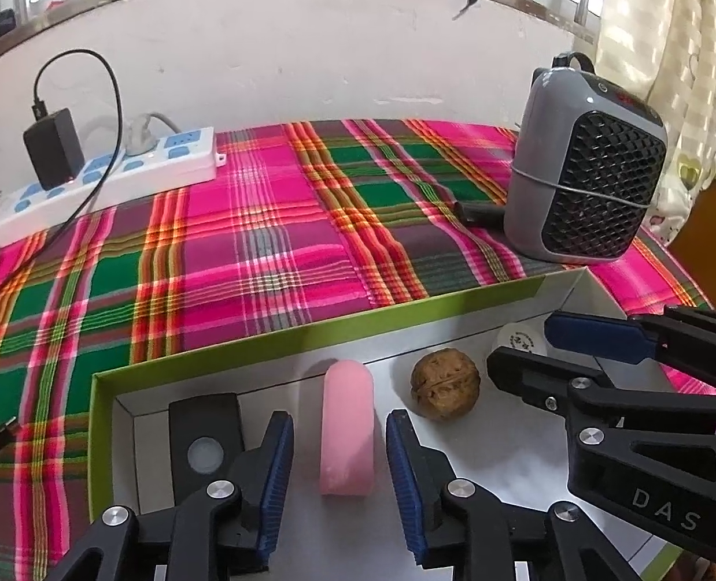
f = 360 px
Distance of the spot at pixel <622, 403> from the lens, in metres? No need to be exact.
It's 0.08 metres away.

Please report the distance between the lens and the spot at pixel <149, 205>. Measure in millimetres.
Maybe 238 millimetres.

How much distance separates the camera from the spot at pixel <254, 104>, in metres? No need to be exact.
Somewhere near 0.39 metres.

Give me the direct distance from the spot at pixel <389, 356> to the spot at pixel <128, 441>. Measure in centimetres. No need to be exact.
Straight line: 12 centimetres.

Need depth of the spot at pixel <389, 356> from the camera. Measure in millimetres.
That's 154 millimetres.

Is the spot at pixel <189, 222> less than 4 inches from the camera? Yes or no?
no

